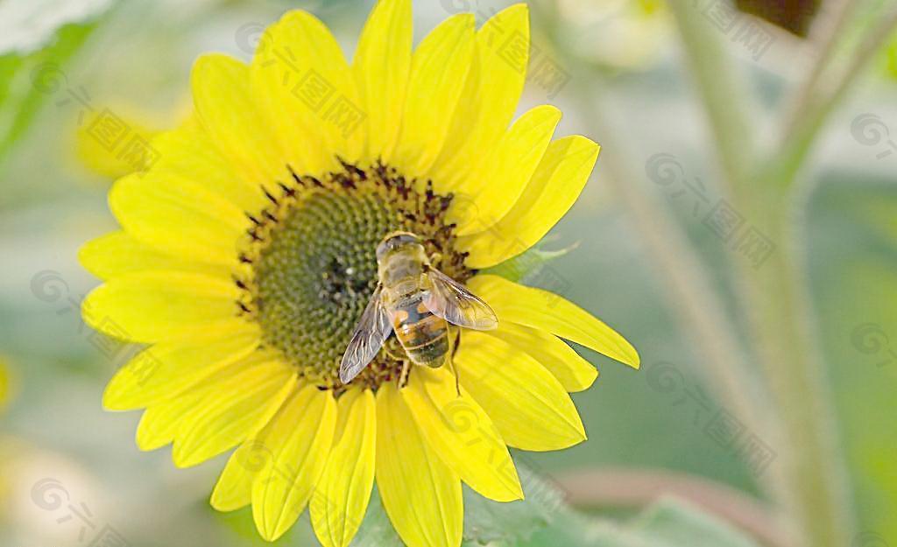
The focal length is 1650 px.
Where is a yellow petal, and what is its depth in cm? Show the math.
Pixel: (552, 317)
Edges: (469, 281), (638, 354)
Apparent size = √((638 − 469)² + (354 − 281)²) = 184 px
Actual size ≈ 2.1 cm
Distance = focal length × actual size ÷ apparent size = 1650 × 2.1 ÷ 184 = 18.8 cm
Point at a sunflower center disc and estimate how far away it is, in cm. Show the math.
Pixel: (336, 263)
Edges: (275, 348), (399, 176)
Apparent size = √((399 − 275)² + (348 − 176)²) = 212 px
Actual size ≈ 2.8 cm
Distance = focal length × actual size ÷ apparent size = 1650 × 2.8 ÷ 212 = 21.8 cm
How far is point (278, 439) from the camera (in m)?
0.206
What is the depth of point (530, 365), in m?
0.193
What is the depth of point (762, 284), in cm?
23.6
